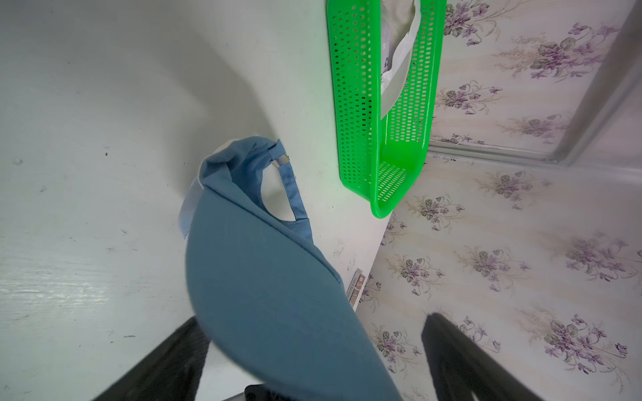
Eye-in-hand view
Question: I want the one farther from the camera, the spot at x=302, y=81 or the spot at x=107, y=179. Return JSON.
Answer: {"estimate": "spot at x=302, y=81"}

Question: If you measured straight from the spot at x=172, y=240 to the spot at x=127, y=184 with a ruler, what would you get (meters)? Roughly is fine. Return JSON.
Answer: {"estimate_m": 0.07}

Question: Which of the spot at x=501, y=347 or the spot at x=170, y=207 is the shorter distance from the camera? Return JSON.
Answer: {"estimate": "spot at x=170, y=207"}

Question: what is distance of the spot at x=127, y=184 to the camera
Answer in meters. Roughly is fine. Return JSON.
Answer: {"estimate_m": 0.20}

